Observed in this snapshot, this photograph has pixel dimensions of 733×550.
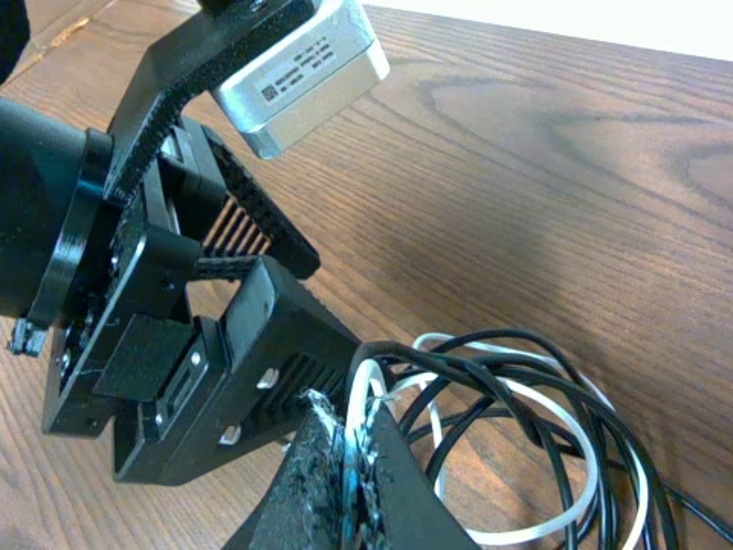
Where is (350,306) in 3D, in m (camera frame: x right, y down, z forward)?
(-0.011, 0.021, 0.334)

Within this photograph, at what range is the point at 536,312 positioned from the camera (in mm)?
299

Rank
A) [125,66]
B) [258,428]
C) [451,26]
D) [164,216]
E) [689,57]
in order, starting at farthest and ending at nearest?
[125,66], [451,26], [689,57], [258,428], [164,216]

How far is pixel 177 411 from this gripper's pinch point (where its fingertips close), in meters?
0.051

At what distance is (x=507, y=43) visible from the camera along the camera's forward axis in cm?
44.2

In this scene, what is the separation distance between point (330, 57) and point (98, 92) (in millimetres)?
601

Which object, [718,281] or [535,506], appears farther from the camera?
[718,281]

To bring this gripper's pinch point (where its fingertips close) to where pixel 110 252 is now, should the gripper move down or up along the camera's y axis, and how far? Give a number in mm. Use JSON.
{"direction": "up", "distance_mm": 40}

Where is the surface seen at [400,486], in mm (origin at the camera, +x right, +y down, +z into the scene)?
(5, 28, 67)

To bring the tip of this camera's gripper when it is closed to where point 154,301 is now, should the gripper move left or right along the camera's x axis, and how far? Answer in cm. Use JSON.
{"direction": "left", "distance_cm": 4.5}

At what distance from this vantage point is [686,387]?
25.7 centimetres

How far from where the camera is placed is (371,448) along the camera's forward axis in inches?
3.07

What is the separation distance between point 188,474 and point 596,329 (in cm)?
23.3

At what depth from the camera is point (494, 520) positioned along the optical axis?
24.6 cm

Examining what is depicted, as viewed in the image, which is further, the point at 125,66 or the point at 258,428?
the point at 125,66

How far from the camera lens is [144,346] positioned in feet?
0.394

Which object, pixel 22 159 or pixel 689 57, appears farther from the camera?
pixel 689 57

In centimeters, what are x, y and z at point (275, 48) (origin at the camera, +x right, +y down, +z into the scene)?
(-2.2, -5.6, 12.0)

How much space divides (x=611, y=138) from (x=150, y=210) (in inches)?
13.32

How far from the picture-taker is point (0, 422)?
0.356 metres

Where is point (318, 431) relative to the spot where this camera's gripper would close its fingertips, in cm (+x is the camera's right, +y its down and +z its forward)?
(-0.3, -0.7, -0.9)

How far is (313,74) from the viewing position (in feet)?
0.415

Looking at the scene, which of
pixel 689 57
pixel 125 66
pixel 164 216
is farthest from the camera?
pixel 125 66

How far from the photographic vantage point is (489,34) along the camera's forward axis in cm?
45.5

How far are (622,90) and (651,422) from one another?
249mm

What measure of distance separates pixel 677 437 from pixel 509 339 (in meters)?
0.092

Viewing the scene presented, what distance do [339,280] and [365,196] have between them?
0.077m
